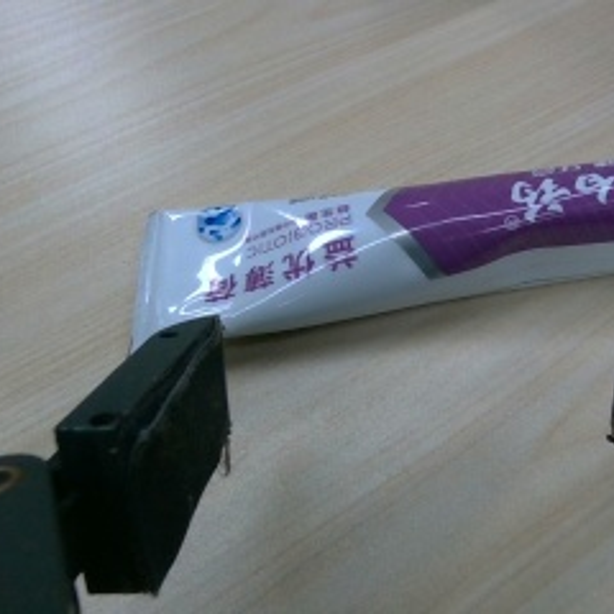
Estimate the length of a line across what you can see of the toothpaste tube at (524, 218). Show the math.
Physical size ≈ 2.8 cm
Edges: (519, 174), (532, 283)
Size in pixels = √((532 - 519)² + (283 - 174)²) = 110 px
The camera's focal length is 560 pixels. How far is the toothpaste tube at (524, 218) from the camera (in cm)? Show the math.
Distance = focal length · physical size / size in pixels = 560 · 2.8 / 110 = 14.3 cm
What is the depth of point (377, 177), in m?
0.173
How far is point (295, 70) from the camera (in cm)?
19.9
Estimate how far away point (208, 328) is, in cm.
9.3
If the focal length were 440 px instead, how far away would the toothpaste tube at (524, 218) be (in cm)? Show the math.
Distance = focal length · physical size / size in pixels = 440 · 2.8 / 110 = 11.2 cm
